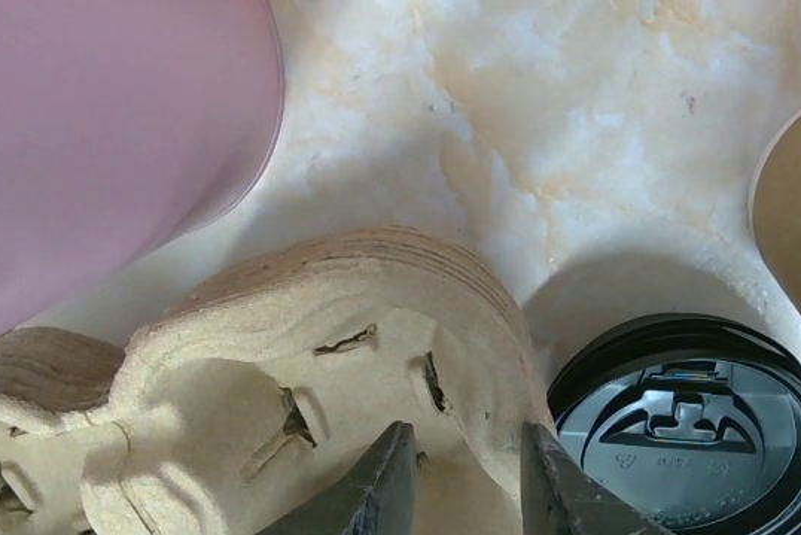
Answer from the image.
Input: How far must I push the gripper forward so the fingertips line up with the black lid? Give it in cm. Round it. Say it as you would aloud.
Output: Three centimetres
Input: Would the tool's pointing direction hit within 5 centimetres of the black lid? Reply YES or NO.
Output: NO
